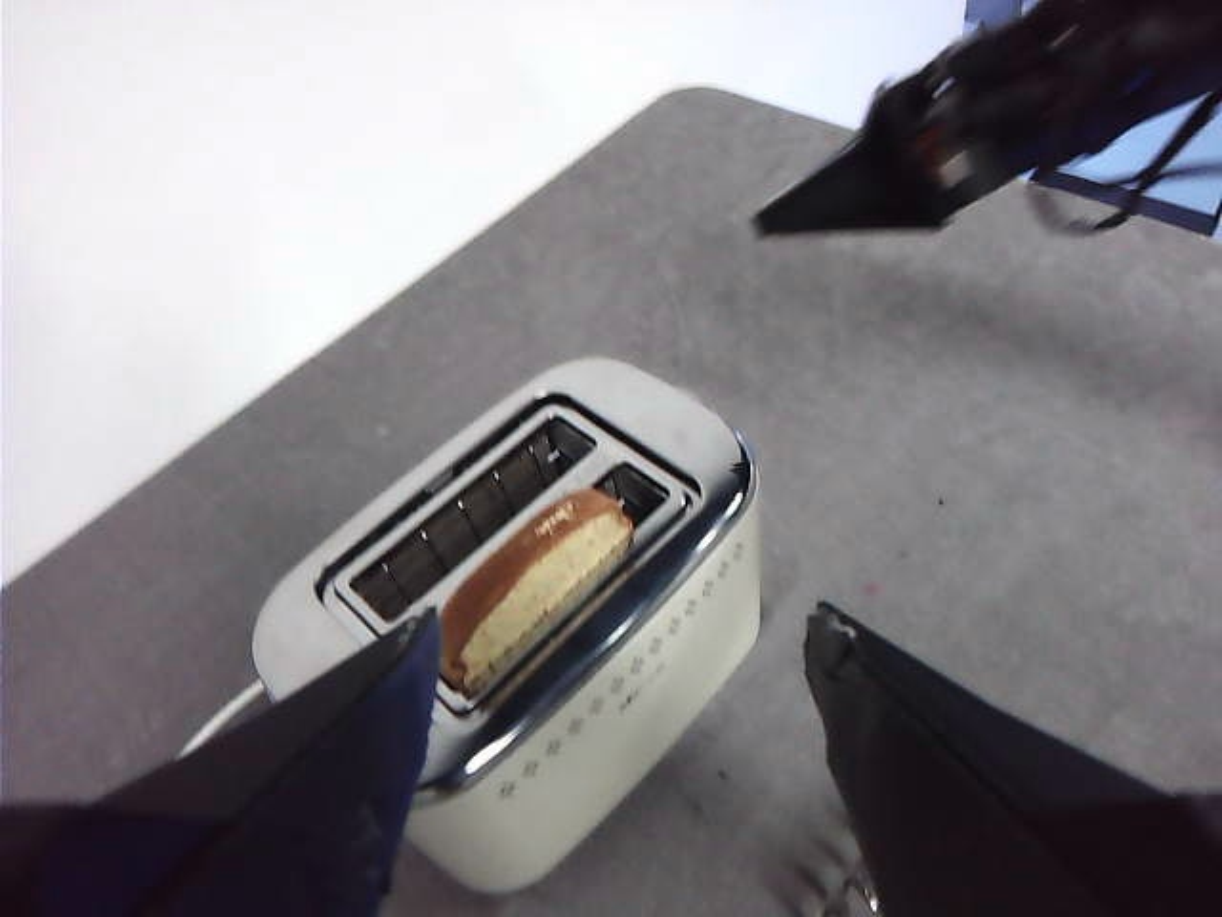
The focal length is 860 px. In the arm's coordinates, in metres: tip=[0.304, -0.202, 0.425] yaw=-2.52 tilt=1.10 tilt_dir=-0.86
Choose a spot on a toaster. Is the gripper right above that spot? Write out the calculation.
Toaster: at (571, 726)
Spot straight below the gripper: below the image
Gap right in the image ≈ -0.067 m
Gap up in the image ≈ 0.109 m
Image right, in the arm's axes = (cos(yaw), sin(yaw)) = (cos(-2.52), sin(-2.52)) = (-0.813, -0.582)
Image up, in the arm's axes = (-sin(yaw), cos(yaw)) = (0.582, -0.813)
Move = gap right * image right + gap up * image up = -0.067 * (-0.813, -0.582) + 0.109 * (0.582, -0.813) = (0.118, -0.050) m
Target = tip + move = (0.304, -0.202) + (0.118, -0.050) = (0.422, -0.252) m
Length of the move = sqrt(0.118^2 + (-0.050)^2) = 0.128 m
Lined up (within 0.02 m)? 0.128 >= 0.02, so no
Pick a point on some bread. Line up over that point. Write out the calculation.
Bread: at (535, 583)
Spot straight below the gripper: below the image
Gap right in the image ≈ -0.070 m
Gap up in the image ≈ 0.142 m
Image right, in the arm's axes = (cos(yaw), sin(yaw)) = (cos(-2.52), sin(-2.52)) = (-0.813, -0.582)
Image up, in the arm's axes = (-sin(yaw), cos(yaw)) = (0.582, -0.813)
Move = gap right * image right + gap up * image up = -0.070 * (-0.813, -0.582) + 0.142 * (0.582, -0.813) = (0.140, -0.075) m
Target = tip + move = (0.304, -0.202) + (0.140, -0.075) = (0.444, -0.277) m
Length of the move = sqrt(0.140^2 + (-0.075)^2) = 0.159 m
Lined up before the move (within 0.02 m)? 0.159 >= 0.02, so no
